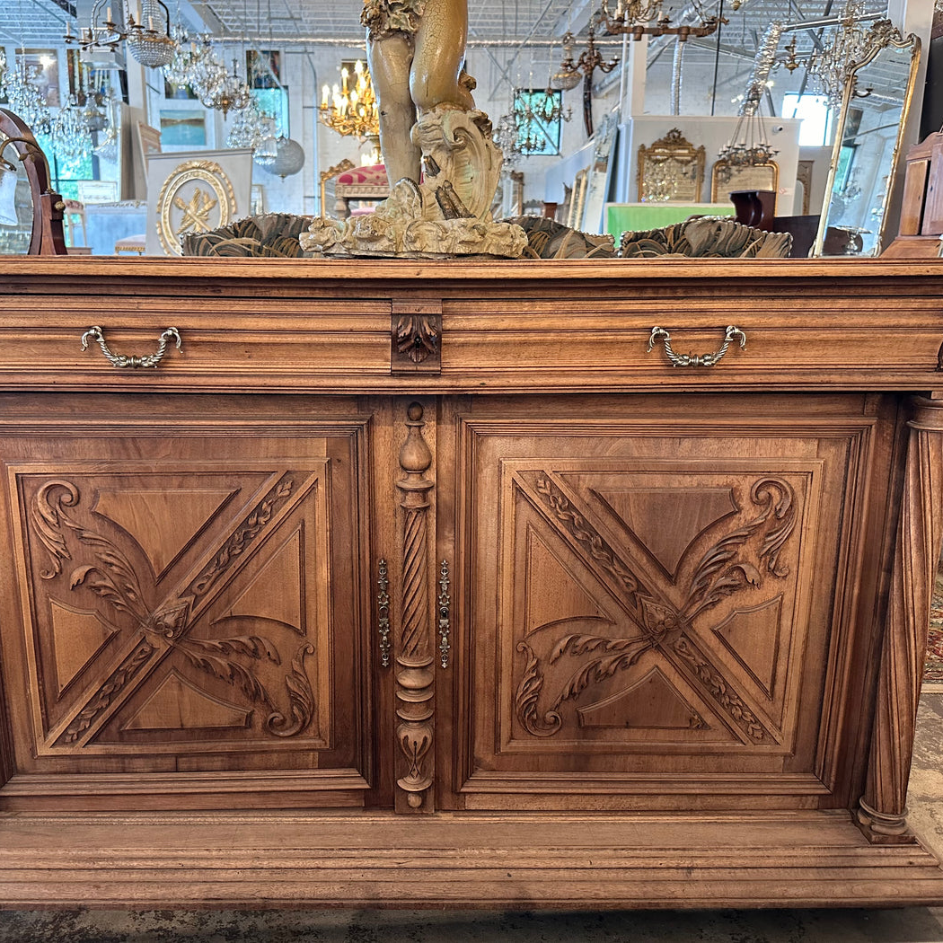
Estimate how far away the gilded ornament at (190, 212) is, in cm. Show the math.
Endpoints: (180, 164), (180, 255)
Real span ≈ 23.7 cm
Span in pixels = 255 − 164 = 91 px
Focal length ≈ 780 px
Distance = focal length × real span ÷ span in pixels = 780 × 23.7 ÷ 91 = 203.1 cm
